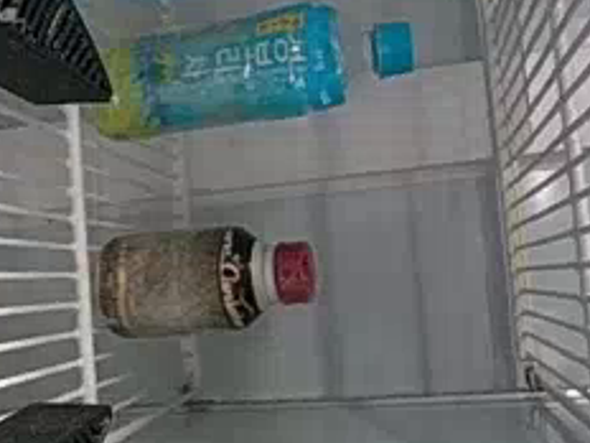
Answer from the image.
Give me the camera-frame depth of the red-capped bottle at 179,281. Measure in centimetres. Approx. 32.4 centimeters.
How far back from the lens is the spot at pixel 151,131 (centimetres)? Approx. 36.2 centimeters.
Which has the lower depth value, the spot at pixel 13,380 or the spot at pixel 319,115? The spot at pixel 13,380.
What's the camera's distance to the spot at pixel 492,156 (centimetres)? Approx. 45.8 centimeters.
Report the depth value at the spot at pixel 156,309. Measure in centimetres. Approx. 32.7 centimeters.
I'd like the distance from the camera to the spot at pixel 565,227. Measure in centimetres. Approx. 44.6 centimeters.
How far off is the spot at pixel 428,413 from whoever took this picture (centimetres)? Approx. 39.2 centimeters.
